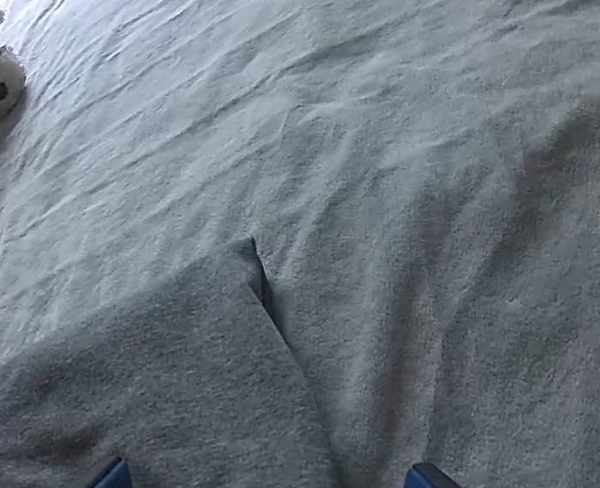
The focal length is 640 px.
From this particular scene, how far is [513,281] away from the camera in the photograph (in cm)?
19.5

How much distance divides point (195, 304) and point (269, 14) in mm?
248

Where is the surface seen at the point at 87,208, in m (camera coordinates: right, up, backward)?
(-0.125, 0.023, -0.365)

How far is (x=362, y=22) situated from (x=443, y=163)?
0.14m

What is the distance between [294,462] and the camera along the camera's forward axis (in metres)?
0.16

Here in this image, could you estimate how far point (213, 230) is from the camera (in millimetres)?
285

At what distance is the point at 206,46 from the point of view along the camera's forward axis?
0.42 metres

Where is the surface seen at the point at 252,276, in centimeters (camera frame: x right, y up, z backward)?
(-1.7, -1.2, -22.9)

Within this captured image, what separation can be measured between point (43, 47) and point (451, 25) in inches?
20.12

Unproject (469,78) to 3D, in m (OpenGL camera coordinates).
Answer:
(0.073, 0.073, -0.264)

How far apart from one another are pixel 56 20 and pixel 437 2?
530 millimetres

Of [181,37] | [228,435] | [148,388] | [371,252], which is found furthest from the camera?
[181,37]

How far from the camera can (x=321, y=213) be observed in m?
0.25

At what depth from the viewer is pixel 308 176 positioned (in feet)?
0.90

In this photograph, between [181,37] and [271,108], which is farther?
[181,37]

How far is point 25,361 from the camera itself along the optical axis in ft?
0.77

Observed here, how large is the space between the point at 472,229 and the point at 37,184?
1.056ft

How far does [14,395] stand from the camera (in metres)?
0.23

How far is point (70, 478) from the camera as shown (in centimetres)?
19.9

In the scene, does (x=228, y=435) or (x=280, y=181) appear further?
(x=280, y=181)

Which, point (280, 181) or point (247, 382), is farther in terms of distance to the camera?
point (280, 181)

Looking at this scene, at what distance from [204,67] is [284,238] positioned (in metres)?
0.19

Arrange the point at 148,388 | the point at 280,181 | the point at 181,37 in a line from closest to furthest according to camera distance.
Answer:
1. the point at 148,388
2. the point at 280,181
3. the point at 181,37
